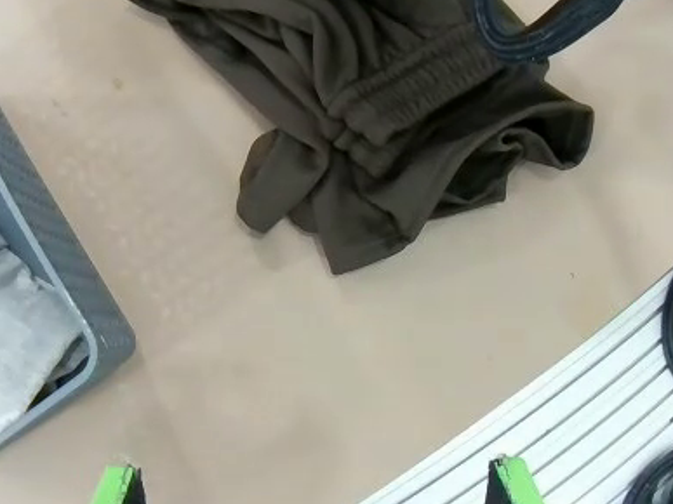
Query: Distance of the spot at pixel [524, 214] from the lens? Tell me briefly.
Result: I'd estimate 51.1 cm.
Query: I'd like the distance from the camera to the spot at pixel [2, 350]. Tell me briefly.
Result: Somewhere near 39.6 cm.
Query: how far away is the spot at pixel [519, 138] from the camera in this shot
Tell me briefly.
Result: 45.7 cm.
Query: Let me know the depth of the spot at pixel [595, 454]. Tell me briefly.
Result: It's roughly 63.8 cm from the lens.
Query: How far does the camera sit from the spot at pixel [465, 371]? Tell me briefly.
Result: Its depth is about 49.7 cm.
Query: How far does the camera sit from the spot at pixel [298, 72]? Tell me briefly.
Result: Its depth is about 45.6 cm.
